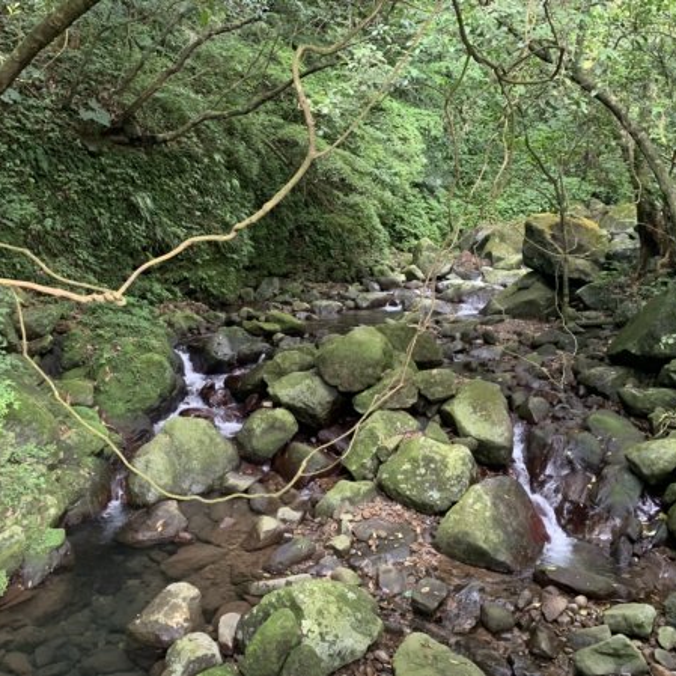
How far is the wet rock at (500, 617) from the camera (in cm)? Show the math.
Endpoints: (479, 617), (515, 617)
Physical size ~ 26.9 cm
Apparent size = 515 - 479 = 36 px
Focal length ~ 630 px
Distance from the camera = focal length * physical size / apparent size = 630 * 26.9 / 36 = 470.8 cm
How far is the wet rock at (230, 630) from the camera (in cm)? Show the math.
Endpoints: (235, 611), (226, 653)
Physical size ~ 31.6 cm
Apparent size = sqrt((235 - 226)**2 + (653 - 611)**2) = 43 px
Distance from the camera = focal length * physical size / apparent size = 630 * 31.6 / 43 = 463.0 cm
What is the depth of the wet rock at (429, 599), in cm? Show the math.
Endpoints: (429, 577), (429, 616)
Physical size ~ 30.8 cm
Apparent size = 616 - 577 = 39 px
Distance from the camera = focal length * physical size / apparent size = 630 * 30.8 / 39 = 497.5 cm
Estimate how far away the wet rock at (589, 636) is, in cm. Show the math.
Endpoints: (567, 642), (609, 628)
Physical size ~ 31.9 cm
Apparent size = sqrt((609 - 567)**2 + (642 - 628)**2) = 44 px
Distance from the camera = focal length * physical size / apparent size = 630 * 31.9 / 44 = 456.8 cm
